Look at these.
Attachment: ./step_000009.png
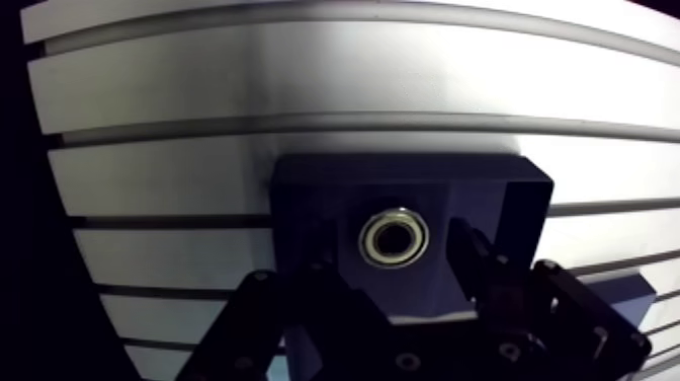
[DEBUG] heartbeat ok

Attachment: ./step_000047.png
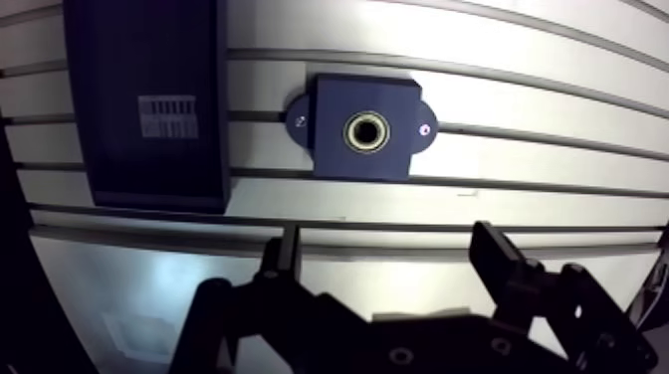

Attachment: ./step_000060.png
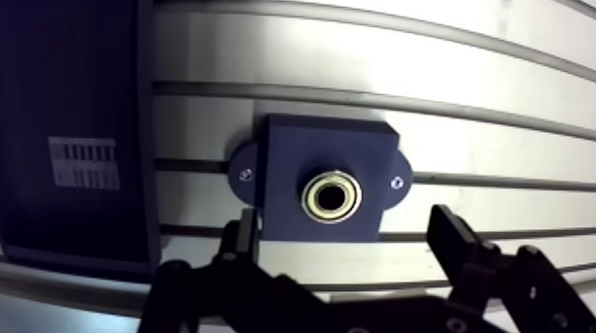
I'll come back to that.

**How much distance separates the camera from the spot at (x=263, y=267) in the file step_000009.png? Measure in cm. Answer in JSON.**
{"answer_cm": 20.6}

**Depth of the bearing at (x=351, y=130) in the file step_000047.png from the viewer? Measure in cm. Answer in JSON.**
{"answer_cm": 27.3}

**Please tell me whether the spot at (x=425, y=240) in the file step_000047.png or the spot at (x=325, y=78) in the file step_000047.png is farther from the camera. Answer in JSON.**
{"answer": "spot at (x=425, y=240) in the file step_000047.png"}

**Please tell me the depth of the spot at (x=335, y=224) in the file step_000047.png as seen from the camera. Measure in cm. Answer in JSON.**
{"answer_cm": 35.2}

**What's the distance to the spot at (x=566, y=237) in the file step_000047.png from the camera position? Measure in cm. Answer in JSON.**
{"answer_cm": 36.0}

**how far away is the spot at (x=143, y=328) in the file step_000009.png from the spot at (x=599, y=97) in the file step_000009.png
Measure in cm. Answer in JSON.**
{"answer_cm": 31.0}

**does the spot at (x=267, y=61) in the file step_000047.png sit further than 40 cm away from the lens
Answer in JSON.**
{"answer": false}

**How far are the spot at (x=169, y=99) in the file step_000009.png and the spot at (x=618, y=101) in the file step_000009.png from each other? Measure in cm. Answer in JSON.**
{"answer_cm": 23.3}

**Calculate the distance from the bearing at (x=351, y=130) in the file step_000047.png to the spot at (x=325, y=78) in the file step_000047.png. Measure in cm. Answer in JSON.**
{"answer_cm": 4.3}

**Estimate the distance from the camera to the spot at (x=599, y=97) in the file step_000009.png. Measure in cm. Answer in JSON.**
{"answer_cm": 16.4}

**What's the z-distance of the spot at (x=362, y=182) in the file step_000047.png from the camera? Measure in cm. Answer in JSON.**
{"answer_cm": 32.5}

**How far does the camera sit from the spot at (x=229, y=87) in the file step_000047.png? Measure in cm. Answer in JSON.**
{"answer_cm": 28.2}

